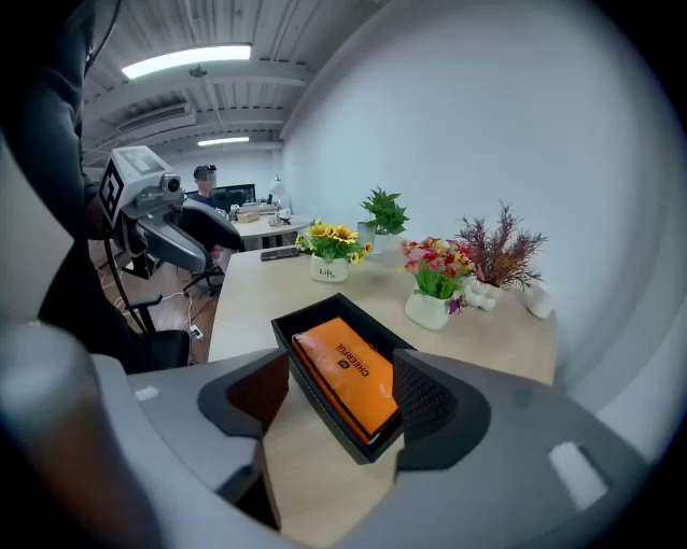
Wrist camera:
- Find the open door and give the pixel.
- no open door visible
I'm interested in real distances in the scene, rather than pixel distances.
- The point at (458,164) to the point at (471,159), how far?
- roughly 0.072 m
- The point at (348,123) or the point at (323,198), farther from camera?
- the point at (323,198)
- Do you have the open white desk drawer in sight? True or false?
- false
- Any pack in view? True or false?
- true
